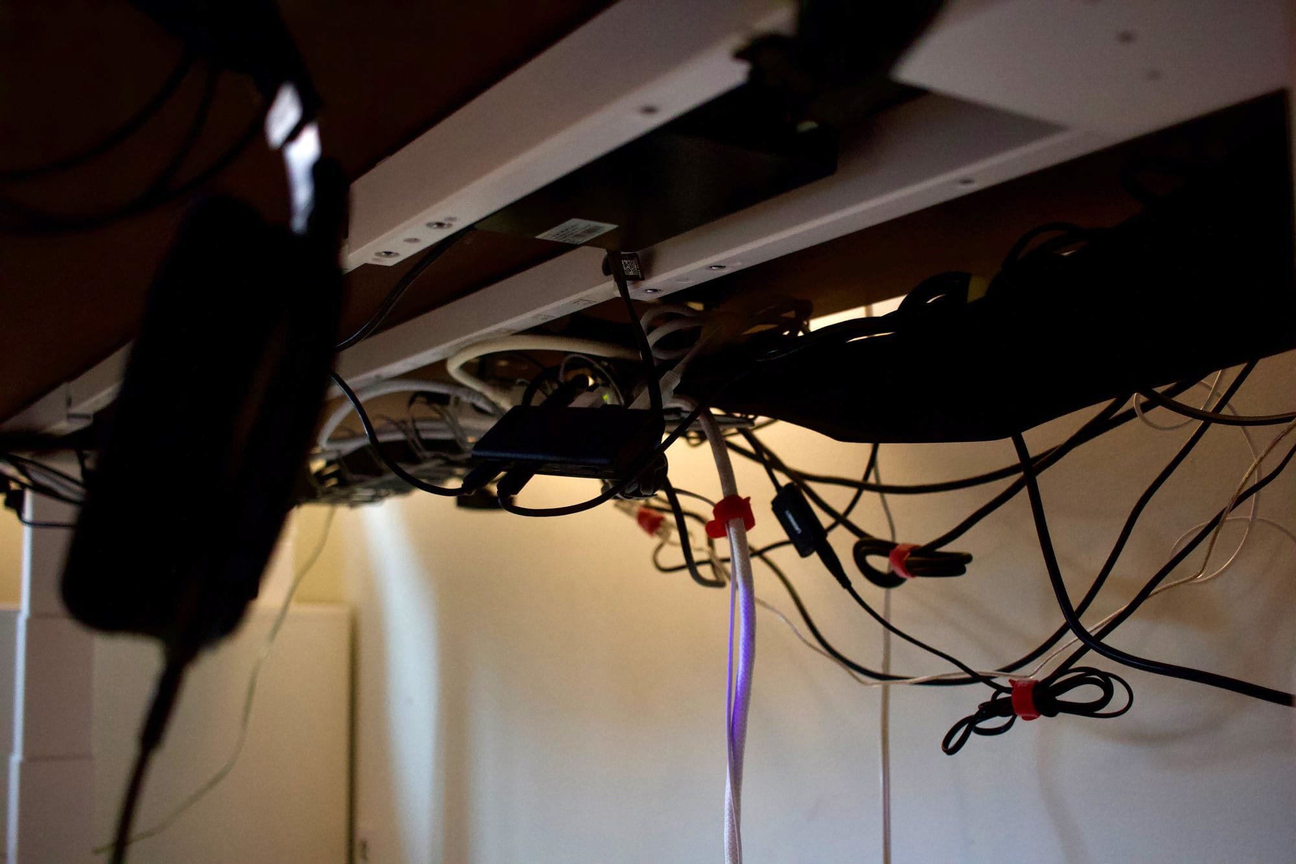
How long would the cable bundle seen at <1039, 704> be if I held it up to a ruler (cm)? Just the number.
15.1
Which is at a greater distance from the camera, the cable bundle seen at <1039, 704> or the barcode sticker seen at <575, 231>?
cable bundle
